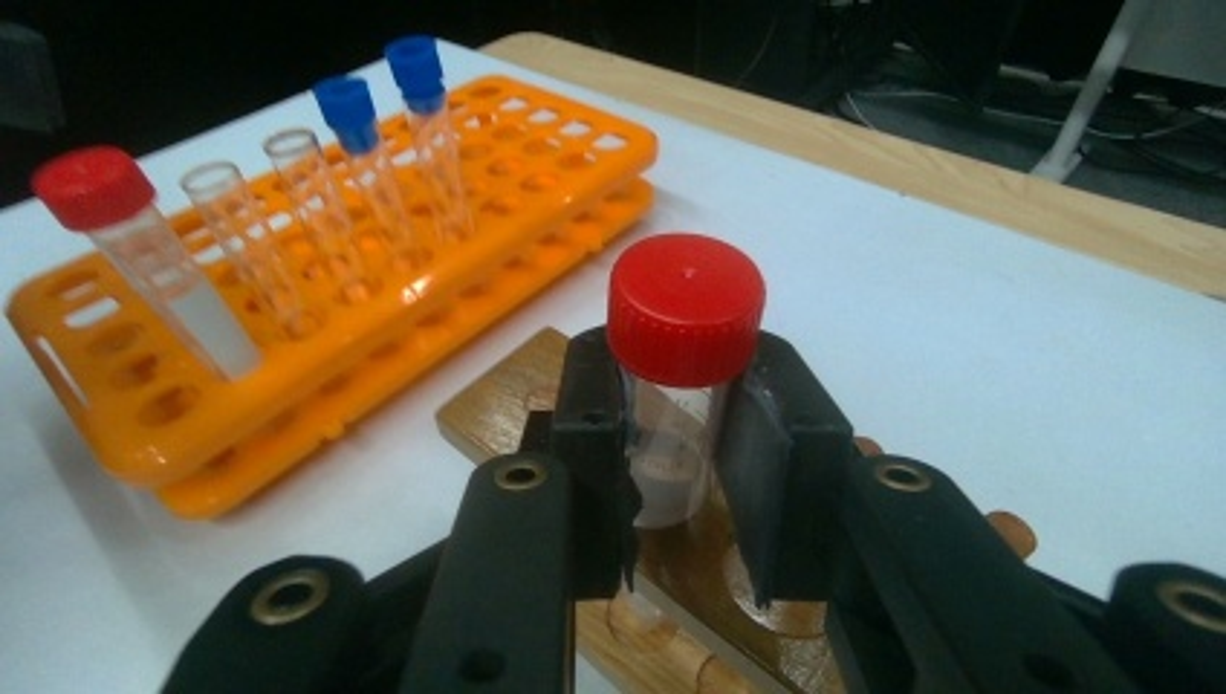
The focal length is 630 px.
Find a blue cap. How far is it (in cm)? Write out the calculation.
Location: (342, 93)
Edges: (329, 123), (372, 104)
Size in the image = sqrt((372 - 329)**2 + (123 - 104)**2) = 47 px
Physical size ~ 1.4 cm
Distance = focal length * physical size / size in the image = 630 * 1.4 / 47 = 18.8 cm
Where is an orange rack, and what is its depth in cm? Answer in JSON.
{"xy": [192, 435], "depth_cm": 18.2}
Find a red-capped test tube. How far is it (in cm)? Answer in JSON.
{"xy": [686, 287], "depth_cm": 6.8}
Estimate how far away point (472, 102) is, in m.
0.325
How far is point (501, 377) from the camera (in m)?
0.139
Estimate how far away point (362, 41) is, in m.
1.132
